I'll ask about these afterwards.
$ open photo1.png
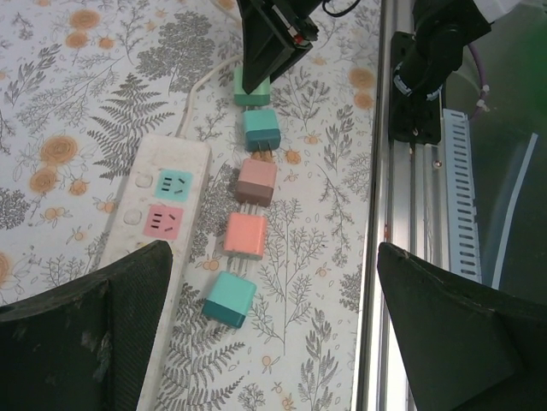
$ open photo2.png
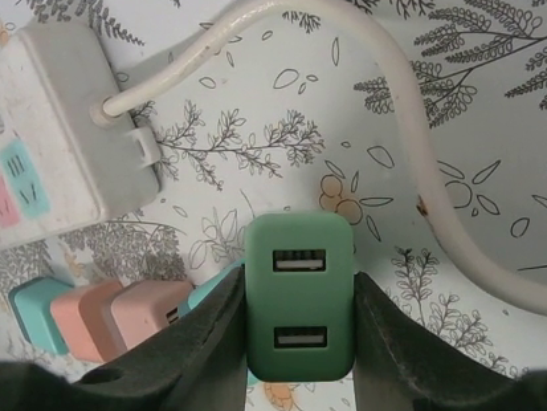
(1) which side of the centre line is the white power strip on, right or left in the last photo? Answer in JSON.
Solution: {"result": "left"}
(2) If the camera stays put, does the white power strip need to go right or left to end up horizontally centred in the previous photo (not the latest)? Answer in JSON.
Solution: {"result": "right"}
